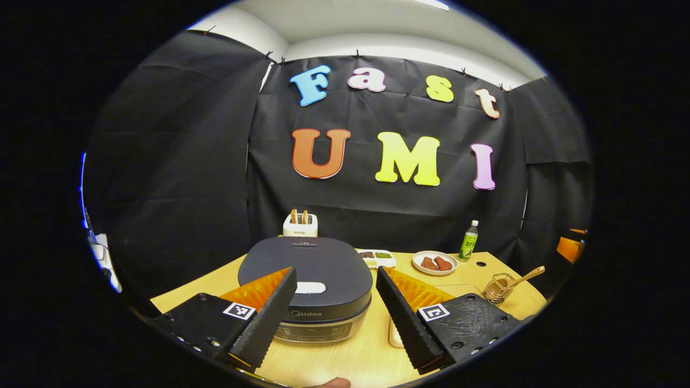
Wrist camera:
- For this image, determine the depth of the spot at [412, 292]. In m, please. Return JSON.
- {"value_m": 0.095}
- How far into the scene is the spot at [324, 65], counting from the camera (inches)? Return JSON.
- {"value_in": 33.6}
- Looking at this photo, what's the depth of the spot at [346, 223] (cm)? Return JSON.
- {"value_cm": 86.8}
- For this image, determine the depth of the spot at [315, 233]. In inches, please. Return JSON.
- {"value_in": 22.3}
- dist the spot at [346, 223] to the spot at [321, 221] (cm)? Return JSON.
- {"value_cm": 13.2}
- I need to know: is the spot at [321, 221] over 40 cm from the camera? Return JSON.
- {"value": true}
